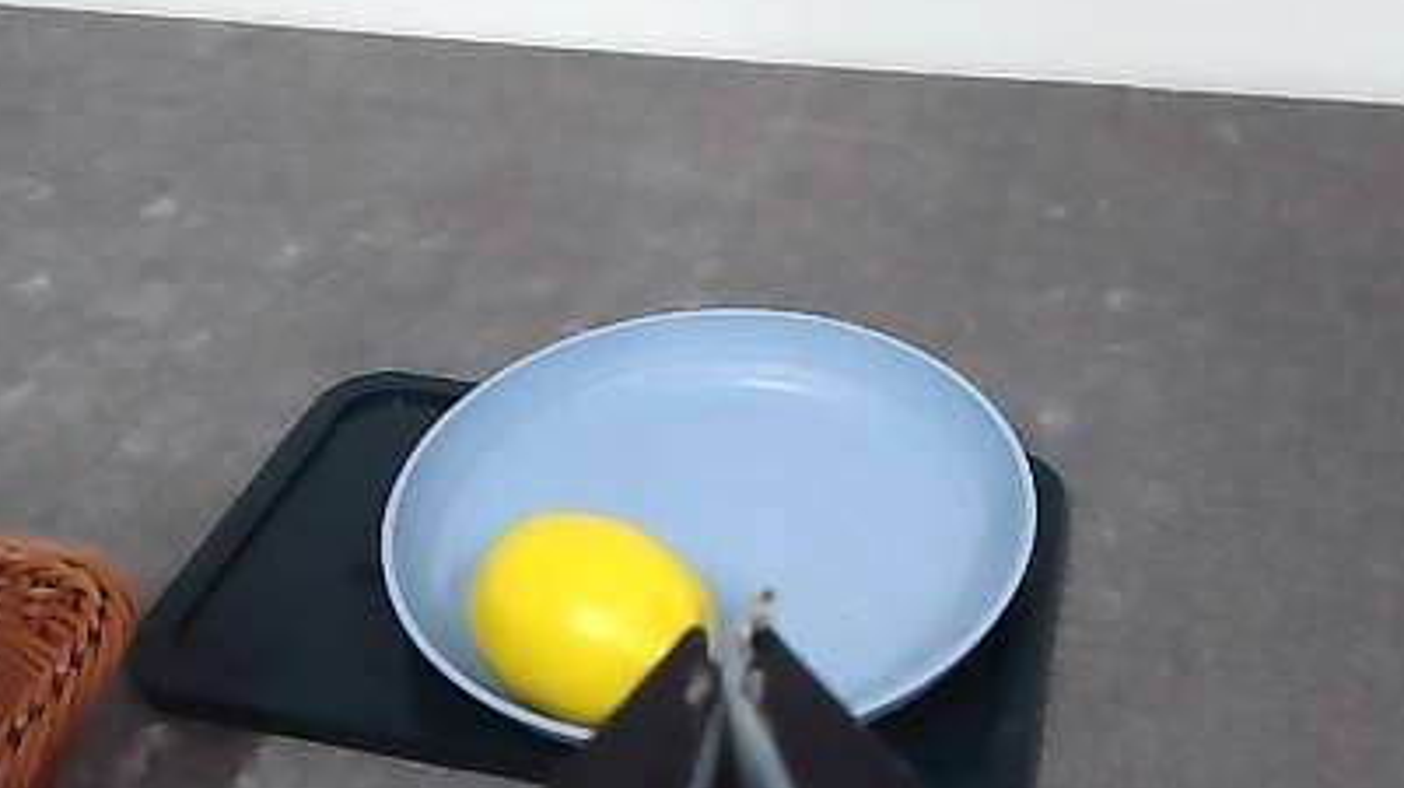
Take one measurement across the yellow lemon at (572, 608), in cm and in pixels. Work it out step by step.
Real span ≈ 5.5 cm
Opposite edges: (500, 678), (649, 535)
Apparent span = √((649 − 500)² + (678 − 535)²) = 207 px
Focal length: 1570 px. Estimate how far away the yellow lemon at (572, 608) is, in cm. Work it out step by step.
Distance = focal length × real span ÷ apparent span = 1570 × 5.5 ÷ 207 = 41.7 cm
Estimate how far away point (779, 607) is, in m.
0.47
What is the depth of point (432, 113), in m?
0.78
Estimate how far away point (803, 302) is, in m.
0.62
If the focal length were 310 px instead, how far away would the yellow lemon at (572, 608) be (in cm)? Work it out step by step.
Distance = focal length × real span ÷ apparent span = 310 × 5.5 ÷ 207 = 8.2 cm
